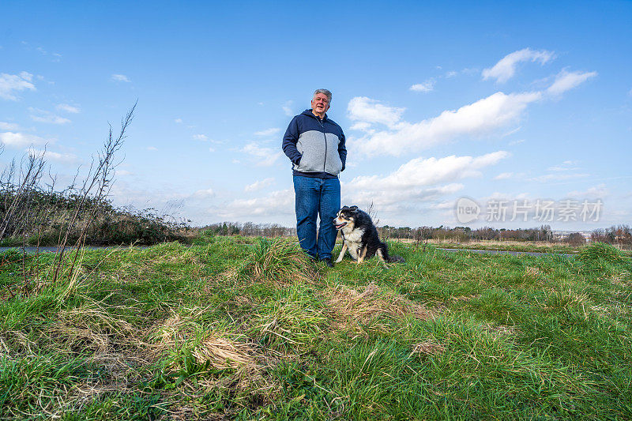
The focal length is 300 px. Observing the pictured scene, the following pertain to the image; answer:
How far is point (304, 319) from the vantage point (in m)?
2.52

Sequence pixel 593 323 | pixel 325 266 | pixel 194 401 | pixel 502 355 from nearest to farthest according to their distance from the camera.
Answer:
pixel 194 401 < pixel 502 355 < pixel 593 323 < pixel 325 266

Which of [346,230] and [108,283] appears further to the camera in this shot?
[346,230]

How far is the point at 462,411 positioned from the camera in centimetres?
168

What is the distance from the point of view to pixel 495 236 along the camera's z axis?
24.0 metres

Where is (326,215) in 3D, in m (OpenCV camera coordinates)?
(0.19, 0.08, 5.23)

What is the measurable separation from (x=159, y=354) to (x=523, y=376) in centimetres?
259

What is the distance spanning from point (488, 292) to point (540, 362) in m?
1.78

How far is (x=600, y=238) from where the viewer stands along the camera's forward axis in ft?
53.1

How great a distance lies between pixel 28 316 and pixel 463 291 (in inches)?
183

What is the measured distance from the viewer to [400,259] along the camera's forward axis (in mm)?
5719

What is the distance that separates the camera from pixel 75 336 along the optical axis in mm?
2338

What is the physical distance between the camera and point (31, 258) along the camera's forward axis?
191 inches

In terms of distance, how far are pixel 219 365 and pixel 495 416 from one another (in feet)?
5.58

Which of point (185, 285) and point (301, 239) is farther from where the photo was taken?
point (301, 239)

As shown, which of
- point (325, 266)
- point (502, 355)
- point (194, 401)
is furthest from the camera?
point (325, 266)

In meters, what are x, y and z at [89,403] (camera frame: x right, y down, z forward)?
(-1.23, 1.05, 1.61)

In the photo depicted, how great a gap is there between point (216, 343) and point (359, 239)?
3.76 m

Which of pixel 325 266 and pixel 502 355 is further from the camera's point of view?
pixel 325 266

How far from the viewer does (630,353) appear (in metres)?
2.51

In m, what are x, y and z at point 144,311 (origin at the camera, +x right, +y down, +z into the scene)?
(-1.70, 1.00, 2.91)

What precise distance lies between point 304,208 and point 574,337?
3609mm

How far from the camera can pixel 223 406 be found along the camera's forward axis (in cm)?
168
